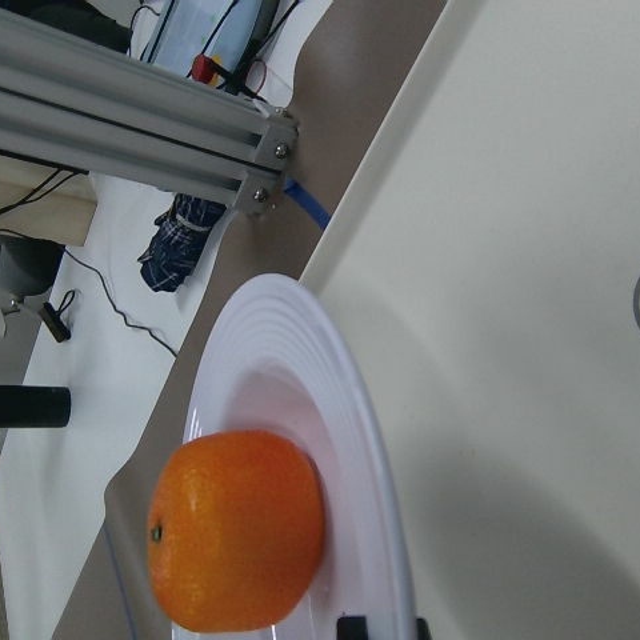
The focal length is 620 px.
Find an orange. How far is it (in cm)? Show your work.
Position in the image: (236, 514)
Endpoints: (148, 531), (323, 531)
Size in the image = 323 - 148 = 175 px
Actual size ≈ 5.8 cm
Depth = focal length × actual size / size in the image = 620 × 5.8 / 175 = 20.5 cm
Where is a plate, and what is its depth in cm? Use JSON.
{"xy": [278, 372], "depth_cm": 21.7}
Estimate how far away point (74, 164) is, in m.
0.344
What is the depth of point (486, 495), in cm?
26.2
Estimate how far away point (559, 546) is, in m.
0.234
